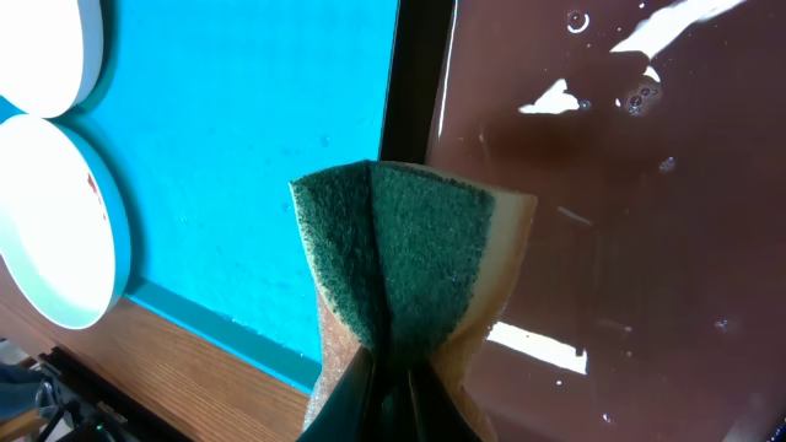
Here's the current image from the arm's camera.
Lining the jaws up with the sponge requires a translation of 0.5 cm right and 3.1 cm up.
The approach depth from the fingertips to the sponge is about 0.7 cm.
